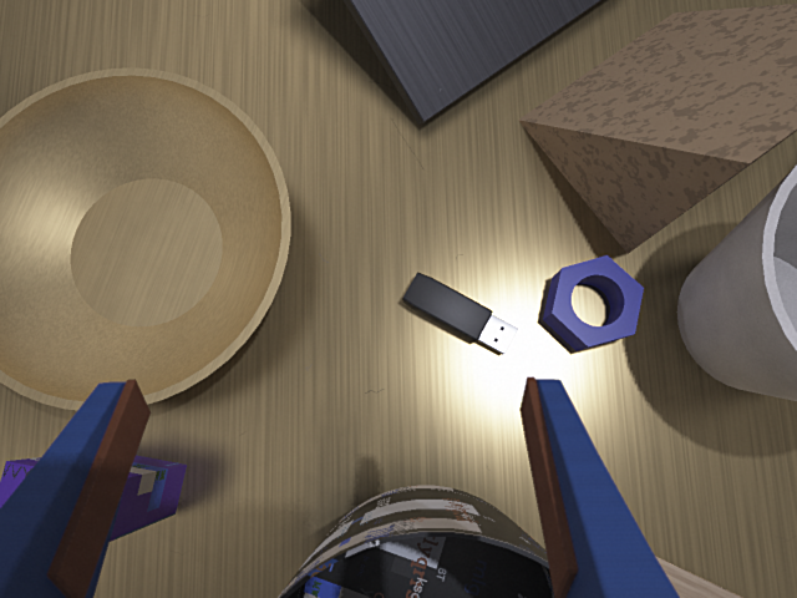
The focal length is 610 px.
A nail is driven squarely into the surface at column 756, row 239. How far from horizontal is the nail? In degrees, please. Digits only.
9
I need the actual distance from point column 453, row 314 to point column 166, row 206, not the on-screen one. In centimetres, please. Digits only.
13
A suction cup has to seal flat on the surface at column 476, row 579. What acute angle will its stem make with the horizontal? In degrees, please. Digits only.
90
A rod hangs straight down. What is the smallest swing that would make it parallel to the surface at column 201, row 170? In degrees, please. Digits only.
56
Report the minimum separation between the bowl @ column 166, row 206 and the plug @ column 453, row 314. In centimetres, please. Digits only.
5
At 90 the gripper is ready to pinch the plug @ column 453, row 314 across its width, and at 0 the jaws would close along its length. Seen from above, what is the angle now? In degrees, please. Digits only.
30
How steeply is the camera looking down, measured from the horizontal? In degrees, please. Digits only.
79
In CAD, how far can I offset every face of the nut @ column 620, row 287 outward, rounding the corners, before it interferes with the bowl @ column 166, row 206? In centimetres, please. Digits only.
10
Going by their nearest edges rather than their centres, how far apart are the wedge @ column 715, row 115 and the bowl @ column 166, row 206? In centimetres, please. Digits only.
11
